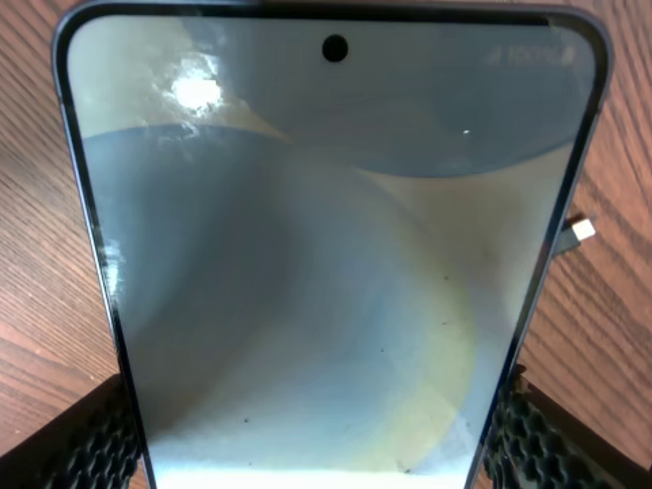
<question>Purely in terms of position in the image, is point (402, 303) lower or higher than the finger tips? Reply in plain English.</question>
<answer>In the image, point (402, 303) appears higher than the finger tips.</answer>
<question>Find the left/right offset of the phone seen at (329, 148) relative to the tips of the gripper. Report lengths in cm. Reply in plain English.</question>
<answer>0.5 centimetres right, approximately.</answer>
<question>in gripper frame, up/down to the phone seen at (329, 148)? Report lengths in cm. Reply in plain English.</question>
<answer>That's 5.6 centimetres up, gripper frame.</answer>
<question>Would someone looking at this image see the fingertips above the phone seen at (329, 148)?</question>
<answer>No.</answer>
